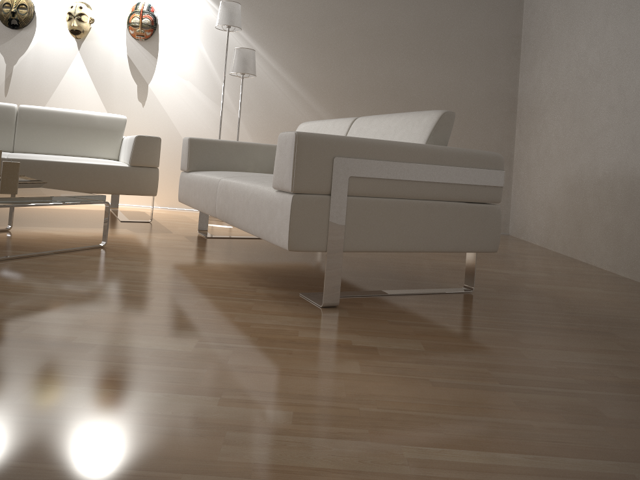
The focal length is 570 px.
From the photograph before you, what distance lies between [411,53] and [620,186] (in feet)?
7.30

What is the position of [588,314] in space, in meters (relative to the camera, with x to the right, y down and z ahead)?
(0.99, 0.27, 2.17)

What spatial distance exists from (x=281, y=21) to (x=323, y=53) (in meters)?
0.45

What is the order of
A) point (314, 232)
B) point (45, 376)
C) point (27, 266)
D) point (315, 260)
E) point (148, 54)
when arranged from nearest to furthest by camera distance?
point (45, 376) < point (314, 232) < point (27, 266) < point (315, 260) < point (148, 54)

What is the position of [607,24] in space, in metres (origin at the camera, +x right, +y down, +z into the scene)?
(1.74, -1.29, 3.28)

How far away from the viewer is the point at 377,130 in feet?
8.54

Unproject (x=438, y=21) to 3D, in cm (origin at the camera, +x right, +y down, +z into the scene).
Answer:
(102, -188, 469)

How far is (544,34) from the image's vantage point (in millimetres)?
4224

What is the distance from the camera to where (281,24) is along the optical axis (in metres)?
4.69

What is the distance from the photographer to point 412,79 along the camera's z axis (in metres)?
4.76

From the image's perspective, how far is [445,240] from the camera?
6.98 feet

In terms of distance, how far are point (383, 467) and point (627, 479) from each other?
402 millimetres

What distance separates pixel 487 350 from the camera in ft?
5.35

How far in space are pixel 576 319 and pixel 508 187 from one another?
2.98 m

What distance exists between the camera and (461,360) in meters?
1.54

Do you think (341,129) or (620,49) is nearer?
(341,129)

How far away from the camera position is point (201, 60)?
15.5ft

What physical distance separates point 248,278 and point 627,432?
146 centimetres

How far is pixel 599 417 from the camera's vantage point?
1.25 m

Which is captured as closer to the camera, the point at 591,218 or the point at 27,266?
the point at 27,266

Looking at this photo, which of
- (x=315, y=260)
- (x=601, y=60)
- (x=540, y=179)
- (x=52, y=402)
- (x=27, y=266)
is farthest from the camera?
(x=540, y=179)

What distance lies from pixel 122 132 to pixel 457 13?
9.65ft

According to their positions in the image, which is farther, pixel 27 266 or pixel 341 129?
pixel 341 129
